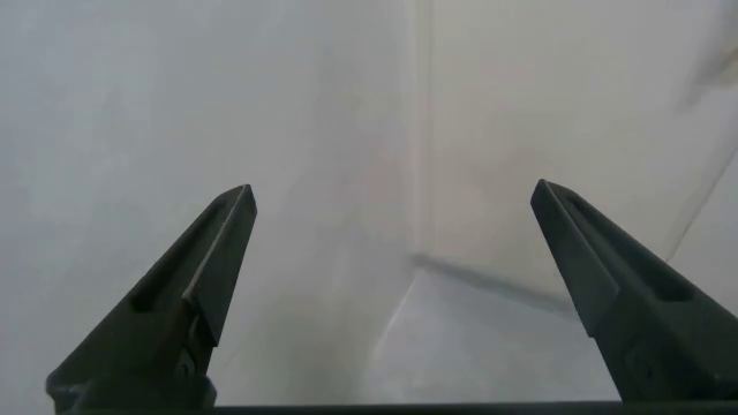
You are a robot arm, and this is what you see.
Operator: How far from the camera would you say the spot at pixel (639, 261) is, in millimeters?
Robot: 88 millimeters.
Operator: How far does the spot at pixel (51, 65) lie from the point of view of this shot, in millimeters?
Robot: 220 millimeters.
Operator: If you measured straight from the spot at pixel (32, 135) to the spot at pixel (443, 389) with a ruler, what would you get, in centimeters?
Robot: 72.4 centimeters.
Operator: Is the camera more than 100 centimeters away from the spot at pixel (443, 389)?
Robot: No.
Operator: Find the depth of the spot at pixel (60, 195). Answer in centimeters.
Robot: 24.0 centimeters.
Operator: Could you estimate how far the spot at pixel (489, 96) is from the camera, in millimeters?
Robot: 555 millimeters.
